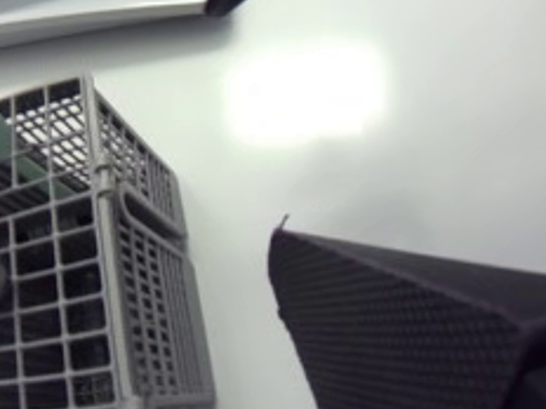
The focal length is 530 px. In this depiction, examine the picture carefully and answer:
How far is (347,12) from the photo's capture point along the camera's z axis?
13.75 inches

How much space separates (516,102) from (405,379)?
284mm

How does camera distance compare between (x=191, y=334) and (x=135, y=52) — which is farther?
(x=135, y=52)

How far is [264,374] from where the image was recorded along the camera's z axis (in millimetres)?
288

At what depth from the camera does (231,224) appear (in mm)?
320

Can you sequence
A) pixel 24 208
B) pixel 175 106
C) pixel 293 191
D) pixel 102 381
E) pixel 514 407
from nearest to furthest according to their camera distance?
pixel 514 407, pixel 102 381, pixel 24 208, pixel 293 191, pixel 175 106

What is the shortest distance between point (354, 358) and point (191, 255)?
245 millimetres

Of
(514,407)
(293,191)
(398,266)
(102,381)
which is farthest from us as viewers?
(293,191)

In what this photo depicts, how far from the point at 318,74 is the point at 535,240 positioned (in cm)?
17.3

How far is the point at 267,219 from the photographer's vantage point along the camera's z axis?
317mm

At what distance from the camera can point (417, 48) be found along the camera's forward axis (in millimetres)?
329

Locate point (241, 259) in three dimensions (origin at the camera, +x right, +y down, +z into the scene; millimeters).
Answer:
(-18, 32, 312)

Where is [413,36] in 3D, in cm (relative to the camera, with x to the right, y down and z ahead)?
(9.7, -10.4, 33.3)

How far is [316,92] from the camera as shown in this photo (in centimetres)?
33.6

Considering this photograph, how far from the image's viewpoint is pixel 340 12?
13.78 inches

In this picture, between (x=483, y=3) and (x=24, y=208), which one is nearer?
(x=24, y=208)

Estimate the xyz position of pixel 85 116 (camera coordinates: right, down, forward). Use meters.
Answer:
(-0.080, -0.038, 0.218)

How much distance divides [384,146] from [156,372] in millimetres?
183

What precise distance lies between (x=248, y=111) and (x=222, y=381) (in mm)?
168

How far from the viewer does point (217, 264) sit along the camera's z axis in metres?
0.314

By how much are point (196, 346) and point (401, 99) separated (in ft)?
0.612

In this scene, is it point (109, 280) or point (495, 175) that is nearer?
point (109, 280)

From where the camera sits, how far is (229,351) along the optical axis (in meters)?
0.296
